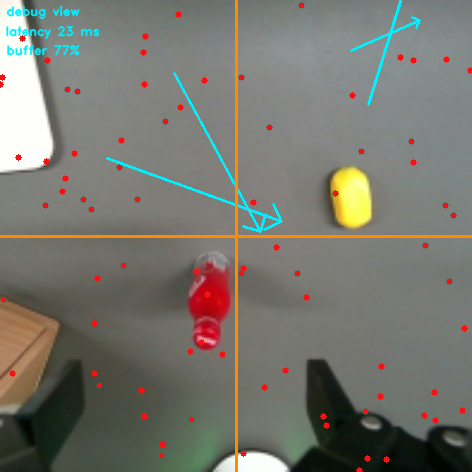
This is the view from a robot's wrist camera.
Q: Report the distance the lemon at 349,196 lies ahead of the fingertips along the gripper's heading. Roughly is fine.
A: 338 millimeters
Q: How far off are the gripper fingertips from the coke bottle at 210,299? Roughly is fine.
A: 282 millimeters
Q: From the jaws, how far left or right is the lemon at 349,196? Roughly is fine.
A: Right: 180 millimeters
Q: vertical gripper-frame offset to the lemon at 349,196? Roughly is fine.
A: Up: 62 millimeters
